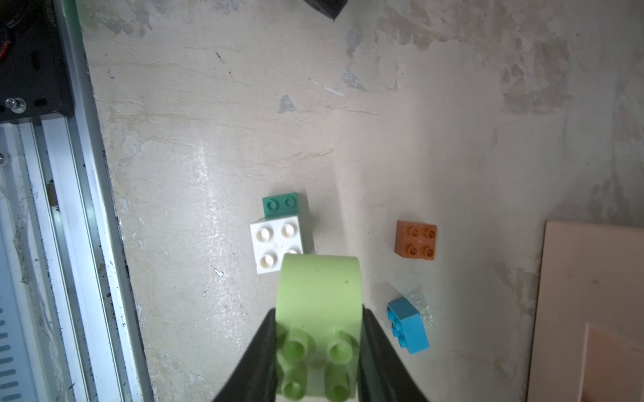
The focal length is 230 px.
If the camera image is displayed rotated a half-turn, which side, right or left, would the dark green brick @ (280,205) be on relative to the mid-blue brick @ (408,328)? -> right
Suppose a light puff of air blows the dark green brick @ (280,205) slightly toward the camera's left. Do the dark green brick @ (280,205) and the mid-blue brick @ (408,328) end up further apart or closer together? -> further apart
